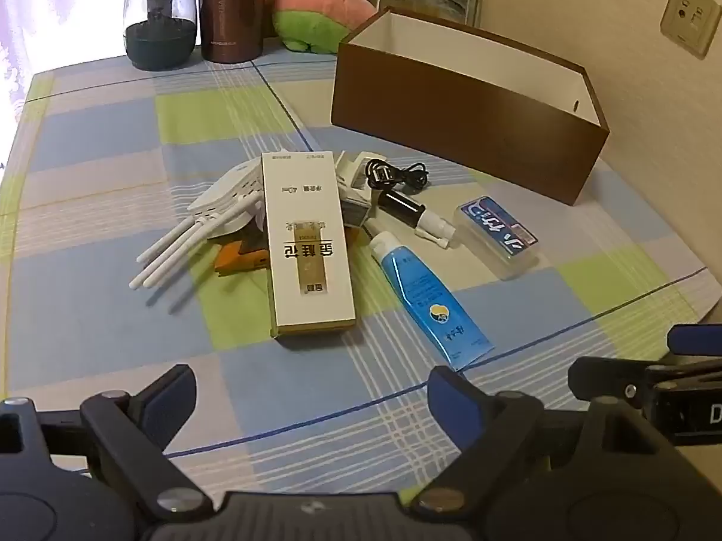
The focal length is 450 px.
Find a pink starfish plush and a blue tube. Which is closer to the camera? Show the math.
Pink starfish plush: pixel (319, 6), depth ≈ 65.0 cm
Blue tube: pixel (432, 306), depth ≈ 36.6 cm
Compare the depths: 36.6 < 65.0
Closer: blue tube
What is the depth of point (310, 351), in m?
0.336
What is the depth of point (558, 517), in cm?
5.1
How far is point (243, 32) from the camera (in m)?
0.658
